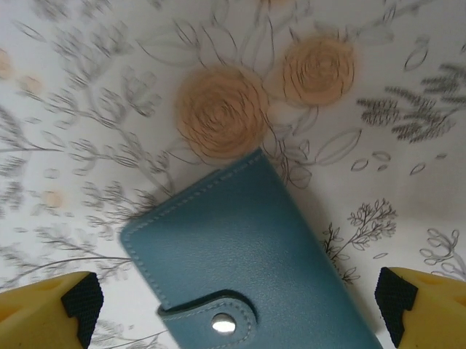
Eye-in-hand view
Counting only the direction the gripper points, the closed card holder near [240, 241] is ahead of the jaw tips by 0.02 m.
